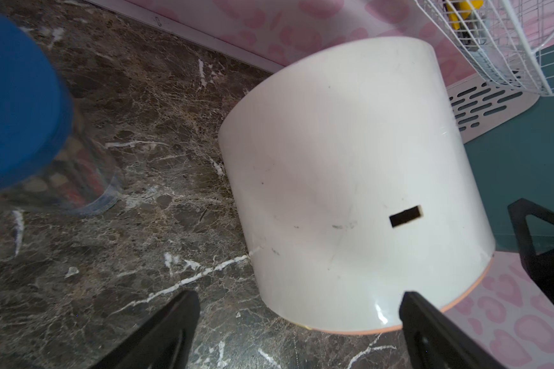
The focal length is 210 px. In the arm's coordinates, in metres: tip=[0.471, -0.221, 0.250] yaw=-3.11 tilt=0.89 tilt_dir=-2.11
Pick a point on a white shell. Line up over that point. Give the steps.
White shell: at (348, 188)
Spot straight below the gripper: (202, 260)
Offset right in the image ≈ 0.043 m
Offset up in the image ≈ 0.055 m
Image right, in the arm's axes = (cos(yaw), sin(yaw)) = (cos(-3.11), sin(-3.11)) = (-1.000, -0.032)
Image up, in the arm's axes = (-sin(yaw), cos(yaw)) = (0.032, -1.000)
Move = offset right × image right + offset up × image up = 0.043 × (-1.000, -0.032) + 0.055 × (0.032, -1.000) = (-0.041, -0.056) m
New position = tip + move = (0.471, -0.221) + (-0.041, -0.056) = (0.430, -0.277) m
Length of the move = √((-0.041)² + (-0.056)²) = 0.069 m
Lined up before moving (within 0.02 m)? 0.069 ≥ 0.02, so no
